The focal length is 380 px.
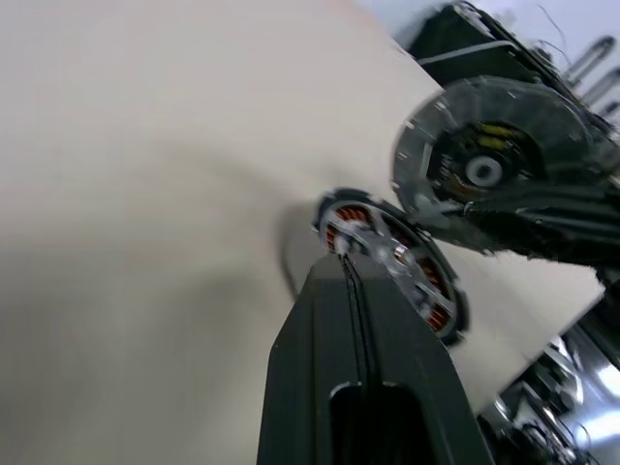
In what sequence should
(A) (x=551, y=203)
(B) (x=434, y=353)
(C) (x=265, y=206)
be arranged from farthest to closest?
(C) (x=265, y=206) → (A) (x=551, y=203) → (B) (x=434, y=353)

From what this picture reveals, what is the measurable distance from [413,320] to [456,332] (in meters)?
0.11

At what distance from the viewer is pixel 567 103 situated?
0.502ft

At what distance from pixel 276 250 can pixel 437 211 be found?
83 millimetres

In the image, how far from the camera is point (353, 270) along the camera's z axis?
0.09 meters

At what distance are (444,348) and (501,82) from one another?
0.453 ft

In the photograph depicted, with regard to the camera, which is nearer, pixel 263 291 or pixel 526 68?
pixel 263 291

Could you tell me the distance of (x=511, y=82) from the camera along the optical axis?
0.16 metres

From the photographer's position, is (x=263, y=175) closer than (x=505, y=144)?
No

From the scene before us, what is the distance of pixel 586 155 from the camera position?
0.516 feet

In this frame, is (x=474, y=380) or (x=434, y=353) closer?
(x=434, y=353)

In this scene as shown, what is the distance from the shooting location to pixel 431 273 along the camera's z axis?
0.18 m

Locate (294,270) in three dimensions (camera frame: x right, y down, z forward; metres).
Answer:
(-0.007, 0.018, 0.185)

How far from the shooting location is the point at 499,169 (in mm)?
177

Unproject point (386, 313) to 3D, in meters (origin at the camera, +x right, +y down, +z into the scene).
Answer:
(0.014, 0.014, 0.069)

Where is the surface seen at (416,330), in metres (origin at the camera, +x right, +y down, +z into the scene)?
(0.019, 0.017, 0.066)

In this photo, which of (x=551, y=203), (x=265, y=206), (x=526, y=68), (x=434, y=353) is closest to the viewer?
(x=434, y=353)

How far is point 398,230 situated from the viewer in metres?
0.19

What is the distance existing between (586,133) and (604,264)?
54mm

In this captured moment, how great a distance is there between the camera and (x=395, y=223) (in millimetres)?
191

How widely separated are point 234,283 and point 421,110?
116 mm

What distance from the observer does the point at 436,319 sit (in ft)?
0.55

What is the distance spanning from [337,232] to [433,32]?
39.99 inches
